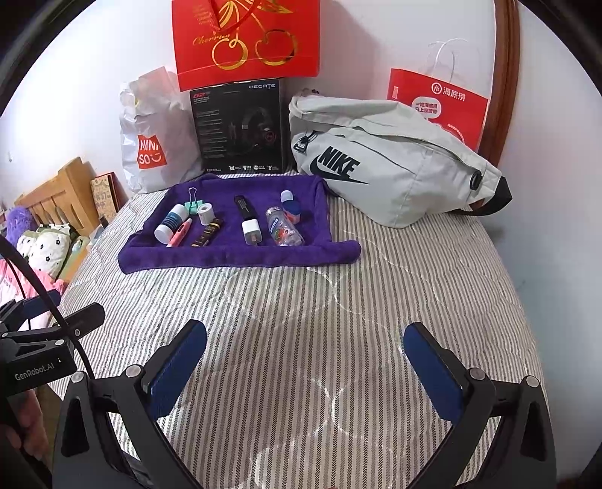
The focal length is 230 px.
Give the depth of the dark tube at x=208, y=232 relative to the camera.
~0.367 metres.
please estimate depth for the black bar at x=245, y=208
~0.409 metres.
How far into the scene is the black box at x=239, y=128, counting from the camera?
~0.449 metres.
